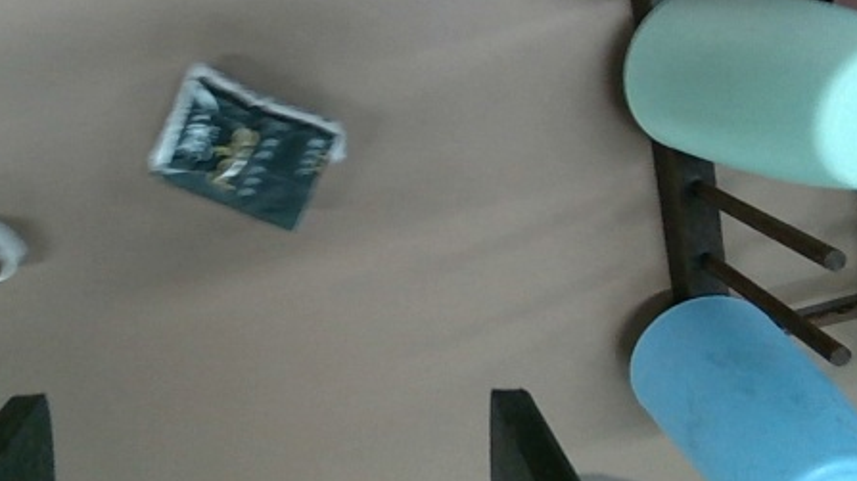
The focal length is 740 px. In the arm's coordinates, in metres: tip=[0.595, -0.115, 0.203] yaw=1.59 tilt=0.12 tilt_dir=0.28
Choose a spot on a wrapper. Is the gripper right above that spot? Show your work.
Wrapper: pixel (244, 144)
Where the gripper would land: (281, 170)
Gap right in the picture ≈ -0.017 m
Gap up in the picture ≈ 0.012 m
Picture right, in the arm's axes = (cos(yaw), sin(yaw)) = (cos(1.59), sin(1.59)) = (-0.019, 1.000)
Picture up, in the arm's axes = (-sin(yaw), cos(yaw)) = (-1.000, -0.019)
Move = gap right · picture right + gap up · picture up = -0.017 · (-0.019, 1.000) + 0.012 · (-1.000, -0.019) = (-0.012, -0.017) m
Goal = tip + move = (0.595, -0.115) + (-0.012, -0.017) = (0.583, -0.132) m
Distance to move = √((-0.012)² + (-0.017)²) = 0.021 m
Lined up (within 0.02 m)? 0.021 ≥ 0.02, so no
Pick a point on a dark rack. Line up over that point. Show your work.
Dark rack: pixel (687, 227)
Where the gripper would land: (281, 170)
Gap right in the picture ≈ 0.200 m
Gap up in the picture ≈ -0.033 m
Picture right, in the arm's axes = (cos(yaw), sin(yaw)) = (cos(1.59), sin(1.59)) = (-0.019, 1.000)
Picture up, in the arm's axes = (-sin(yaw), cos(yaw)) = (-1.000, -0.019)
Move = gap right · picture right + gap up · picture up = 0.200 · (-0.019, 1.000) + (-0.033) · (-1.000, -0.019) = (0.029, 0.201) m
Goal = tip + move = (0.595, -0.115) + (0.029, 0.201) = (0.624, 0.086) m
Distance to move = √(0.029² + 0.201²) = 0.203 m
Lined up to begin with (within 0.02 m)? 0.203 ≥ 0.02, so no
